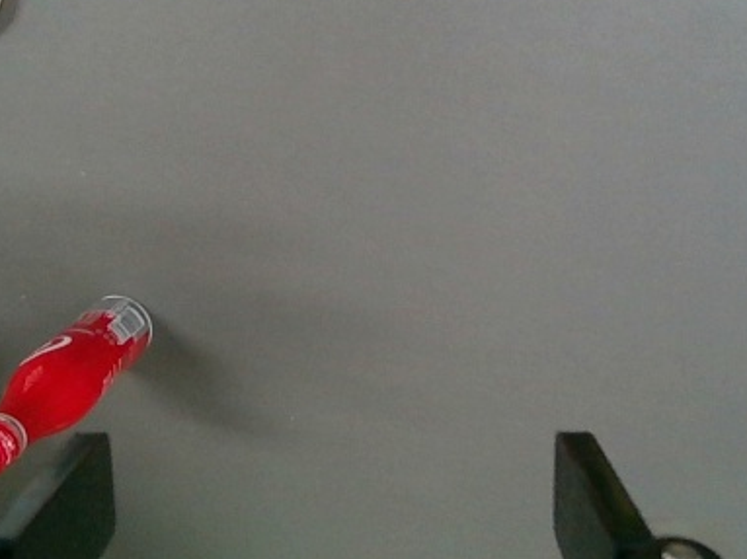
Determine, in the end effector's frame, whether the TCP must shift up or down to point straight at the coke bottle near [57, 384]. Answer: down
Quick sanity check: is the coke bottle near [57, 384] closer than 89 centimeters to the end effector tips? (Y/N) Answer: Y
